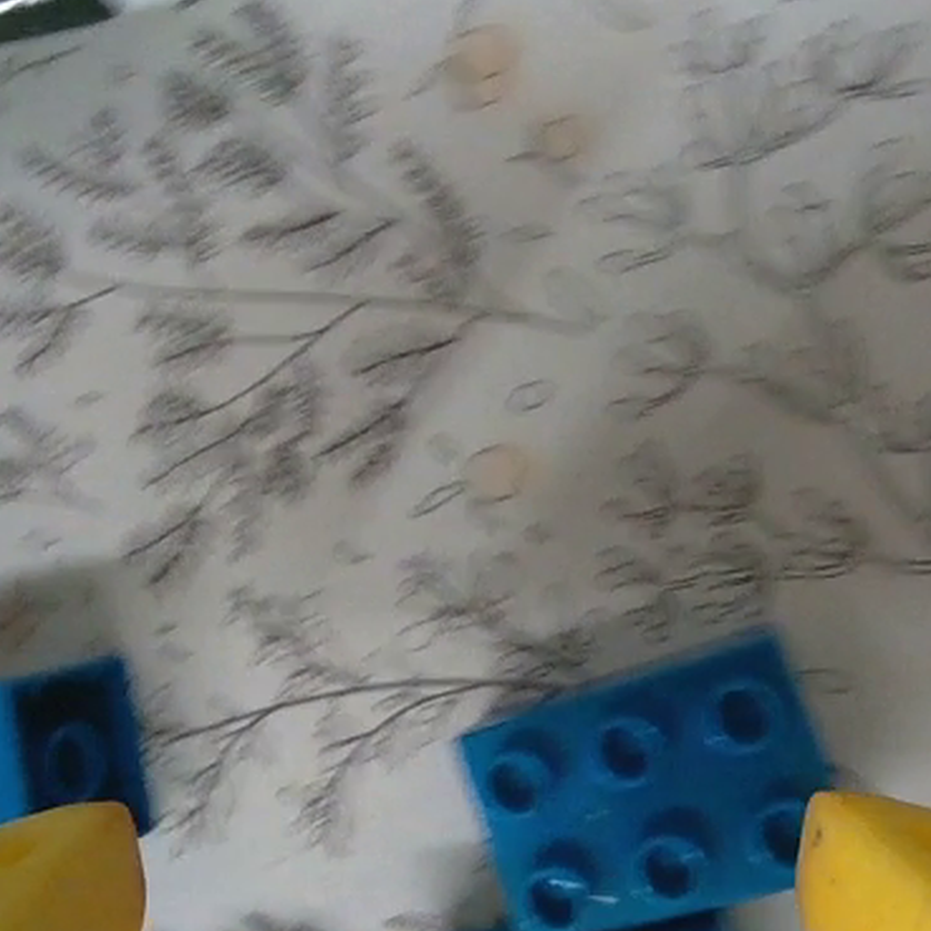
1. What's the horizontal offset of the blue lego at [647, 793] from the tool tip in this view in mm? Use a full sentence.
The lateral offset of the blue lego at [647, 793] from the gripper fingertips is 24 mm right.
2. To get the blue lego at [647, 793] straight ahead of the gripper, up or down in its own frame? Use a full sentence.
In the tool frame, pointing straight at the blue lego at [647, 793] requires the gripper to move down.
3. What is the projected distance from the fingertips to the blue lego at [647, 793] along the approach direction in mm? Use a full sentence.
The gripper's remaining advance to be level with the blue lego at [647, 793] is 30 mm.
